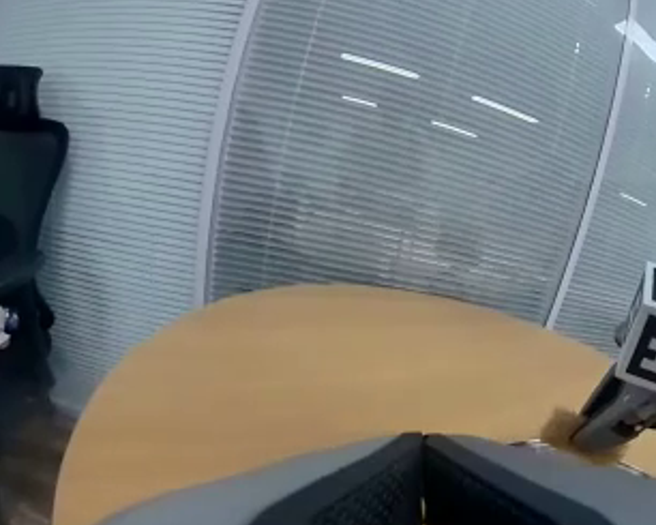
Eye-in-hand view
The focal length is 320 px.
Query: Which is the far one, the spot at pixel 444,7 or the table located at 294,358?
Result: The spot at pixel 444,7
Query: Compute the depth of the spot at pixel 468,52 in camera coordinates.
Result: 73.4 cm
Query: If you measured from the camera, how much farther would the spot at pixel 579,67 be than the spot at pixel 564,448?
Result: 41.2 cm
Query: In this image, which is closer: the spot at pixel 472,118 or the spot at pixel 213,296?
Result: The spot at pixel 472,118
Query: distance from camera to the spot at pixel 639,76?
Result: 66.2 cm
